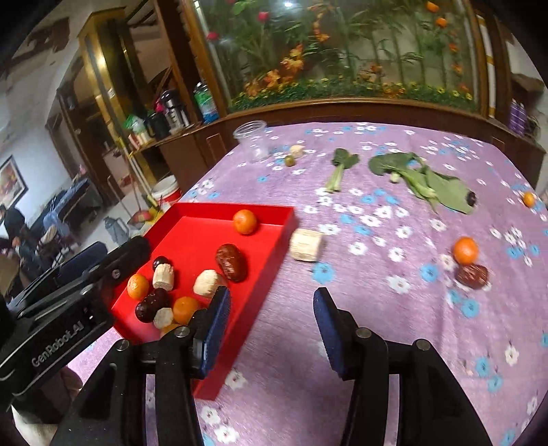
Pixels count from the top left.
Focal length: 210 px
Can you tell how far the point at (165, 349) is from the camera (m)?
around 0.062 m
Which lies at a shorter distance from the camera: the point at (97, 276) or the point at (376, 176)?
the point at (97, 276)
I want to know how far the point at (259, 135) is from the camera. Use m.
around 0.429 m
